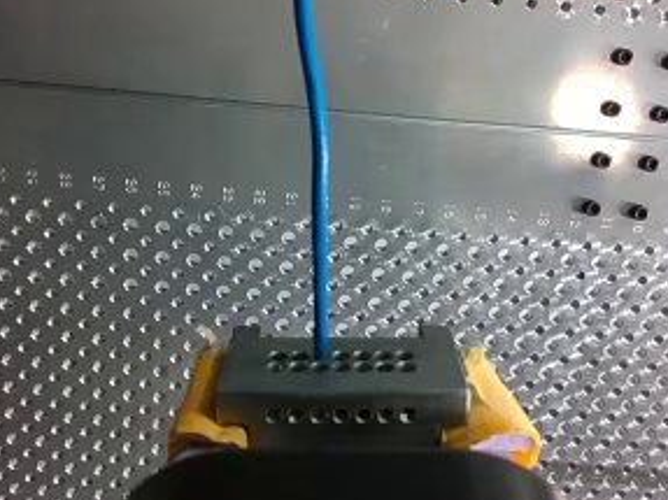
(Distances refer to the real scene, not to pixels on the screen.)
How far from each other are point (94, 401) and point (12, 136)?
0.598 feet

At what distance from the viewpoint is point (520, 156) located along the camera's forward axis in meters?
0.434

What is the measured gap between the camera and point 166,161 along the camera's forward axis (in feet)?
1.421

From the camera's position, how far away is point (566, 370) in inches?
18.66

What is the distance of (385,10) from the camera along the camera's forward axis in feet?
1.347

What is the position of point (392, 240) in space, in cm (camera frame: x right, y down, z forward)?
(3.7, -0.6, 44.8)

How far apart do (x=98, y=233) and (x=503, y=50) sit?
0.893 feet

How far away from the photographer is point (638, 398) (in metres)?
0.480

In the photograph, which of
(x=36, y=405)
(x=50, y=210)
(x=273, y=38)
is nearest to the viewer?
(x=273, y=38)

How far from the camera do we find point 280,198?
440 millimetres

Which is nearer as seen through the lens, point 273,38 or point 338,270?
point 273,38

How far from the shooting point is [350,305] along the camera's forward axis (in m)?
0.460

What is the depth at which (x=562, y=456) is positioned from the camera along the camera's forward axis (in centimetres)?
49.3

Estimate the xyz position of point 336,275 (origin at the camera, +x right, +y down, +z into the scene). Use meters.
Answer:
(0.002, 0.017, 0.454)

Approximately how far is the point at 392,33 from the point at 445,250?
13.7 centimetres

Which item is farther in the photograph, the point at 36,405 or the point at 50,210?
the point at 36,405

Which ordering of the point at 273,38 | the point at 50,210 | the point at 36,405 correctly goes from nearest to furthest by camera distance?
the point at 273,38 → the point at 50,210 → the point at 36,405

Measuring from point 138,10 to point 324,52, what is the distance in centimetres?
10.9

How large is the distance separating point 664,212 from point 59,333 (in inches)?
15.67

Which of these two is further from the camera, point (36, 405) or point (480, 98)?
point (36, 405)

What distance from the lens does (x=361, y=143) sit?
431 millimetres

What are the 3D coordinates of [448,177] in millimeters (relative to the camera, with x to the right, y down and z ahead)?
(71, -45, 437)

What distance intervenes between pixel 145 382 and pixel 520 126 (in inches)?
11.69
